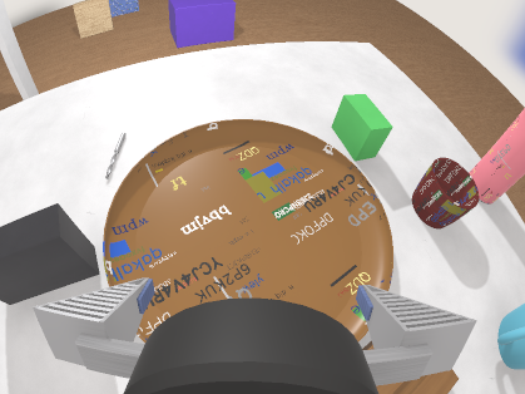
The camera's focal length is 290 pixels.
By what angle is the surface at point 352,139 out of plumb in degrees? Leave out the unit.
0
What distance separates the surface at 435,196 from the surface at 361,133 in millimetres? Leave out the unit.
97
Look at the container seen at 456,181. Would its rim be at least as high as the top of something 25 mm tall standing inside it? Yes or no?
Yes.
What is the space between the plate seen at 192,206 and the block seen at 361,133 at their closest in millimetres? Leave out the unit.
25
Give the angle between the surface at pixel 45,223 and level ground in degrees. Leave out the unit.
0
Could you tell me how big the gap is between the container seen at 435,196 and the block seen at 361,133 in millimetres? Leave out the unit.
55
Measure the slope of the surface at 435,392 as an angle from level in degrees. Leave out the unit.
0
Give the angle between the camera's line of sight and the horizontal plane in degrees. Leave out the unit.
56
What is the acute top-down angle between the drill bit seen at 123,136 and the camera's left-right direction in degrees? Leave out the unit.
90
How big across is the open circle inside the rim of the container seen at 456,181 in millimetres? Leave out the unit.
56
